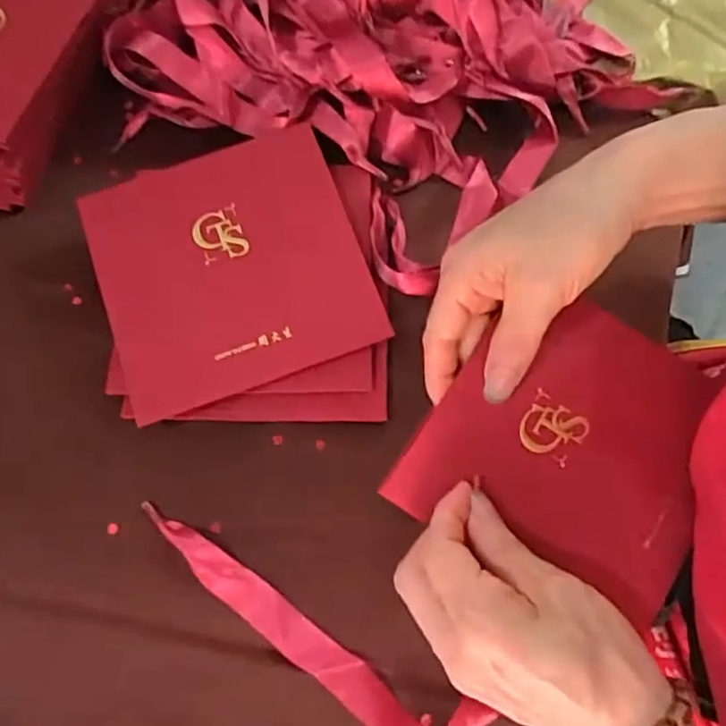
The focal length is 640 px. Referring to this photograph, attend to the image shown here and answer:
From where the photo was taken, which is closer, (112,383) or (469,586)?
(469,586)

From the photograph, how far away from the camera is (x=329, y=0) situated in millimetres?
376

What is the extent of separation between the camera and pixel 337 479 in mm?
336

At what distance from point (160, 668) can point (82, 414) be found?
136 millimetres

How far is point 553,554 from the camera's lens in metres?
0.298

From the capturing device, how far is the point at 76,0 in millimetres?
397

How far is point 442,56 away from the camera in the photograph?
399mm

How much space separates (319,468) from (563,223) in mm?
170

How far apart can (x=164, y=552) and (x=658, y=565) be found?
0.238 meters

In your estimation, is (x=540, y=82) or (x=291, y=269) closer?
(x=291, y=269)

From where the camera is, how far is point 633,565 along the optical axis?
0.297 metres

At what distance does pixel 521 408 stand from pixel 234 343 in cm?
15.0

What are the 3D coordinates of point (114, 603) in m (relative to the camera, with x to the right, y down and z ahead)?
(-0.121, 0.118, 0.313)

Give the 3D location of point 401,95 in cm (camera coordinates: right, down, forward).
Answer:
(2.3, -15.6, 37.3)

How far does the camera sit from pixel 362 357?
0.338 metres

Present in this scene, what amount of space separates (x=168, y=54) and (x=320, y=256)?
16.9 centimetres

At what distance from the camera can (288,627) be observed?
298 mm

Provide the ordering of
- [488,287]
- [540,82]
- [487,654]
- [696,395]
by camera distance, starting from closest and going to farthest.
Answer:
[487,654], [488,287], [696,395], [540,82]

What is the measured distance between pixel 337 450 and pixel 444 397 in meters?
0.071

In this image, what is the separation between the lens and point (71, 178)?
396 mm

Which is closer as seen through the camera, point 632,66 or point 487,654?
point 487,654

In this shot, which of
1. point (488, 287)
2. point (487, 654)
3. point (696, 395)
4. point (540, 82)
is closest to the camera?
point (487, 654)

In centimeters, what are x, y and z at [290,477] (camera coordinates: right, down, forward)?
(-3.8, 6.0, 33.5)
